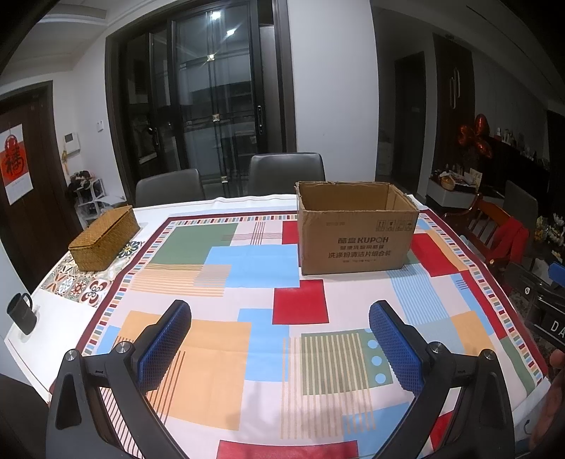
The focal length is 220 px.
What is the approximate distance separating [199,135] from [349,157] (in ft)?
3.750

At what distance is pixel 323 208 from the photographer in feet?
1.672

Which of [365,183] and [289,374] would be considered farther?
[365,183]

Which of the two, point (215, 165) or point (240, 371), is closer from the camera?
point (240, 371)

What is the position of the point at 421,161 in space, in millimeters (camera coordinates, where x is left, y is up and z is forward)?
(-1875, 1039, 2292)

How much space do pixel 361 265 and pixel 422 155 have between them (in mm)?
2744

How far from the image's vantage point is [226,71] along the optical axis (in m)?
1.186

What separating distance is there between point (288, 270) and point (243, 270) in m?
0.099

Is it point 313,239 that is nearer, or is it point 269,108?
point 313,239

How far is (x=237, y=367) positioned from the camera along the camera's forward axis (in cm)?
28.1

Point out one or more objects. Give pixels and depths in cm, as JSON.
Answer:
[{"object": "table", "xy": [247, 353], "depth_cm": 30.2}, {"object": "lidded wicker basket", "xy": [104, 237], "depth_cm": 48.6}, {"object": "cardboard box", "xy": [357, 236], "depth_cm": 38.3}]

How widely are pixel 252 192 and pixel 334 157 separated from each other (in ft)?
2.359

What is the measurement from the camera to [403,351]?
2.62 inches

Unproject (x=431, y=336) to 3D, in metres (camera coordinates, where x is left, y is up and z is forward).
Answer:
(-0.263, -0.167, 0.281)

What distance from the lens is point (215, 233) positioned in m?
0.614

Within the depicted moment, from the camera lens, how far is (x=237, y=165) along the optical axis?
161.4cm

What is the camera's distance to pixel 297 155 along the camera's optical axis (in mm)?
1022

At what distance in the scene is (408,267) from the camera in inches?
17.09
